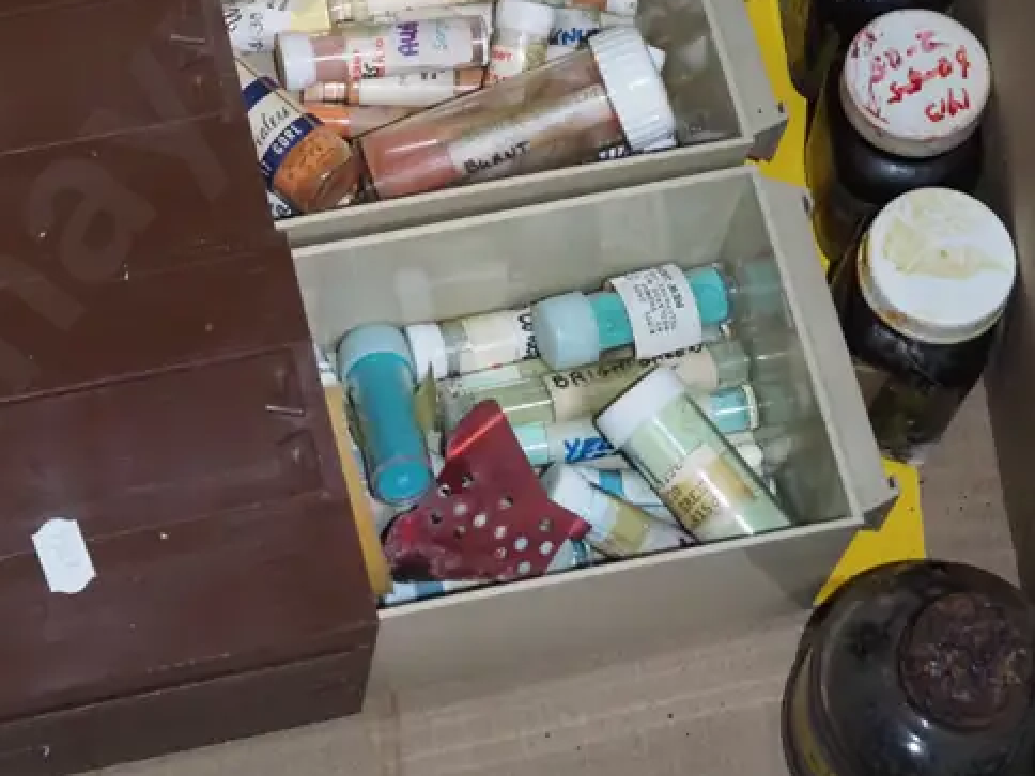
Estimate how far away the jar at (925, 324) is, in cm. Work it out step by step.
Edge pixels: (914, 190), (914, 454)
Real span ~ 6.9 cm
Span in pixels = 454 - 190 = 264 px
Focal length ~ 3420 px
Distance from the camera = focal length * real span / span in pixels = 3420 * 6.9 / 264 = 89.4 cm
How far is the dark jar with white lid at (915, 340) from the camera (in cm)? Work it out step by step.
Edge pixels: (913, 190), (913, 454)
Real span ~ 6.9 cm
Span in pixels = 454 - 190 = 264 px
Distance from the camera = focal length * real span / span in pixels = 3420 * 6.9 / 264 = 89.4 cm
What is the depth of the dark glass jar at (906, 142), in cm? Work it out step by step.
Edge pixels: (877, 17), (843, 256)
Real span ~ 6.4 cm
Span in pixels = sqrt((877 - 843)**2 + (256 - 17)**2) = 241 px
Distance from the camera = focal length * real span / span in pixels = 3420 * 6.4 / 241 = 90.8 cm
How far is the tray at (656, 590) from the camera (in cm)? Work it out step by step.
Edge pixels: (311, 333), (814, 239)
Real span ~ 13.2 cm
Span in pixels = sqrt((814 - 311)**2 + (333 - 239)**2) = 512 px
Distance from the camera = focal length * real span / span in pixels = 3420 * 13.2 / 512 = 88.2 cm
